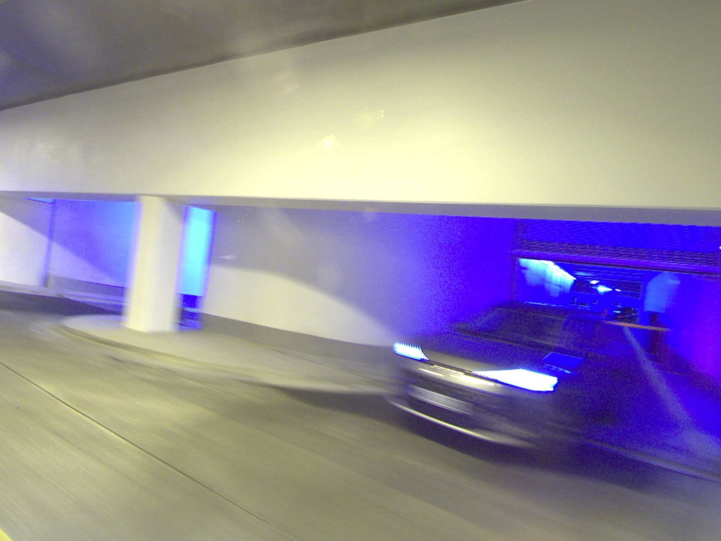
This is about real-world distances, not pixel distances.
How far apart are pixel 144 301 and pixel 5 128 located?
7.70 meters

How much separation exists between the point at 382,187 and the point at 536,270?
1207 centimetres

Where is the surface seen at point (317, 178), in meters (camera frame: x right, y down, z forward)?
(-0.55, -1.14, 5.83)

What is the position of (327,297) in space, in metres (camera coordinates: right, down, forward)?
(-0.57, 0.47, 7.90)

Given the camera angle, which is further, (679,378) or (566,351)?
(679,378)

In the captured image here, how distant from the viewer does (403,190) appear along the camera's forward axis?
512 cm

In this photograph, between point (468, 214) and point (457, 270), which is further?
point (457, 270)

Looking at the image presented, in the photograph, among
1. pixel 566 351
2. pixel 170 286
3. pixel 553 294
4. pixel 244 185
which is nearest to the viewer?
pixel 566 351

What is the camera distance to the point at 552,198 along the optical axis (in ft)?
13.9

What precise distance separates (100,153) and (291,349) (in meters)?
5.21

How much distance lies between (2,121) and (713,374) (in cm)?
1751

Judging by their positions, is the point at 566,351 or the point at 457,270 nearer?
the point at 566,351

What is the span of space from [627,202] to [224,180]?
5359 mm

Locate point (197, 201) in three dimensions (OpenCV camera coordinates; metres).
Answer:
(-2.74, -1.12, 7.63)

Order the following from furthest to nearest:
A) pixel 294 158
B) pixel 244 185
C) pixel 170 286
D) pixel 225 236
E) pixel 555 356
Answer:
pixel 225 236, pixel 170 286, pixel 244 185, pixel 294 158, pixel 555 356

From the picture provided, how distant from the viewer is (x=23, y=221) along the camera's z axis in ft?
43.6

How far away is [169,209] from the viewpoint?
797 cm

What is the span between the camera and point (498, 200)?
14.8 feet

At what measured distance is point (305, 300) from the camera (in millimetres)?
7981

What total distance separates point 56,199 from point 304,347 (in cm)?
765

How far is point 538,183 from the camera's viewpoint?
432 centimetres

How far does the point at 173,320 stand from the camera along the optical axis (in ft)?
27.0

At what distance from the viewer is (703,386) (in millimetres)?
9180
